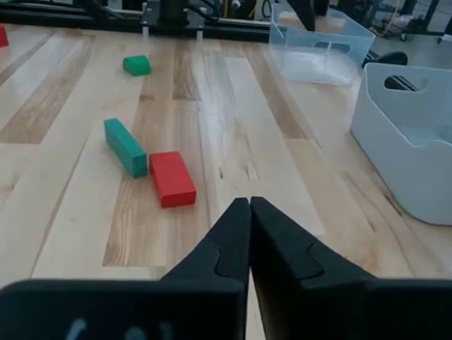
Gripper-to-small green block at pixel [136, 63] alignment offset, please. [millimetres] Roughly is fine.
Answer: 134 mm left, 7 mm up.
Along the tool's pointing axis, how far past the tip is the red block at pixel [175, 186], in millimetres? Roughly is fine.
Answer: Around 163 mm.
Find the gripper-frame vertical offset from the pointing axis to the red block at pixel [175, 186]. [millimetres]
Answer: 71 mm down.
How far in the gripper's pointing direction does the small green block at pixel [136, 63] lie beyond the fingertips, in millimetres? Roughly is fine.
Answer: Around 421 mm.
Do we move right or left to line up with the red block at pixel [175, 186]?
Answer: Left.
